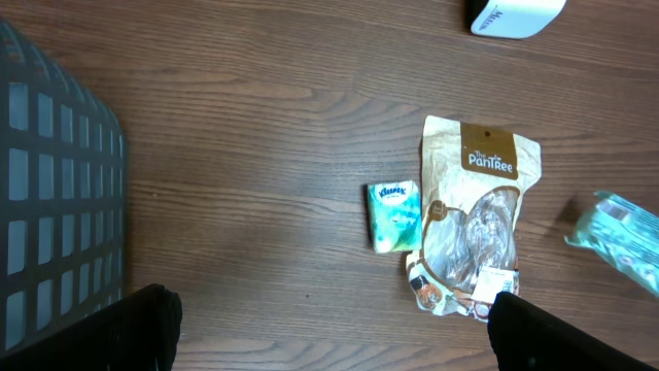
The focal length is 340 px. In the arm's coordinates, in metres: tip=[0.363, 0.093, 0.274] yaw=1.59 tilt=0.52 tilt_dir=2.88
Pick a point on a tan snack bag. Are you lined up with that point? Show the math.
Tan snack bag: at (481, 160)
Where the gripper would land: (291, 227)
Gap right in the image: about 0.215 m
Gap up in the image: about 0.077 m
Image right, in the arm's axes = (cos(yaw), sin(yaw)) = (cos(1.59), sin(1.59)) = (-0.019, 1.000)
Image up, in the arm's axes = (-sin(yaw), cos(yaw)) = (-1.000, -0.019)
Move = gap right * image right + gap up * image up = 0.215 * (-0.019, 1.000) + 0.077 * (-1.000, -0.019) = (-0.081, 0.214) m
New position = tip + move = (0.363, 0.093) + (-0.081, 0.214) = (0.282, 0.307) m
Distance to move = sqrt((-0.081)^2 + 0.214^2) = 0.229 m
Lined up (within 0.02 m)? 0.229 >= 0.02, so no
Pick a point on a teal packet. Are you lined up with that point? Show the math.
Teal packet: at (394, 197)
Where the gripper would land: (291, 227)
Gap right in the image: about 0.109 m
Gap up in the image: about 0.034 m
Image right, in the arm's axes = (cos(yaw), sin(yaw)) = (cos(1.59), sin(1.59)) = (-0.019, 1.000)
Image up, in the arm's axes = (-sin(yaw), cos(yaw)) = (-1.000, -0.019)
Move = gap right * image right + gap up * image up = 0.109 * (-0.019, 1.000) + 0.034 * (-1.000, -0.019) = (-0.036, 0.108) m
New position = tip + move = (0.363, 0.093) + (-0.036, 0.108) = (0.327, 0.201) m
Distance to move = sqrt((-0.036)^2 + 0.108^2) = 0.114 m
Lined up (within 0.02 m)? 0.114 >= 0.02, so no
